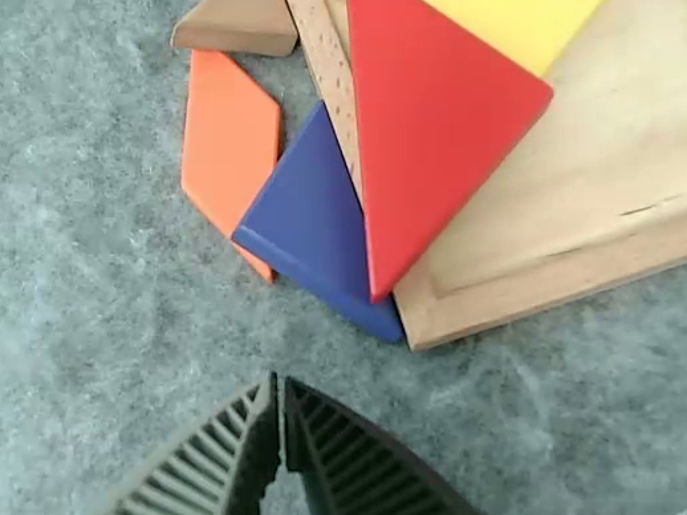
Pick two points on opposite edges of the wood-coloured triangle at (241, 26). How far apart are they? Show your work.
True size ≈ 3.0 cm
Edge pixels: (177, 26), (295, 26)
Size in the image = 295 - 177 = 118 px
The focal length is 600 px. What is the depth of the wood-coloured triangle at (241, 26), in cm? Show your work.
Distance from the camera = focal length · true size / size in the image = 600 · 3.0 / 118 = 15.3 cm
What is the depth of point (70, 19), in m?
0.160
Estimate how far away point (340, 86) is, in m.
0.142
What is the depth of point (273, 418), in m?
0.117
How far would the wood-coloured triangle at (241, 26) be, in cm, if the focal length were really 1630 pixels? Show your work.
Distance from the camera = focal length · true size / size in the image = 1630 · 3.0 / 118 = 41.4 cm
